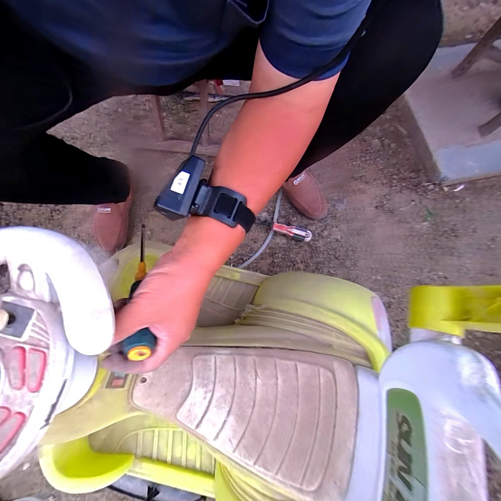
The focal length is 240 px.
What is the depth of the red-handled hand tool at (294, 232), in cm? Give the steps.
Edges: (271, 226), (311, 237)
Actual span across the line of sight ~ 12.0 cm
Span in pixels = sqrt((311 - 271)**2 + (237 - 226)**2) = 41 px
Depth = focal length * actual span / span in pixels = 240 * 12.0 / 41 = 70.2 cm
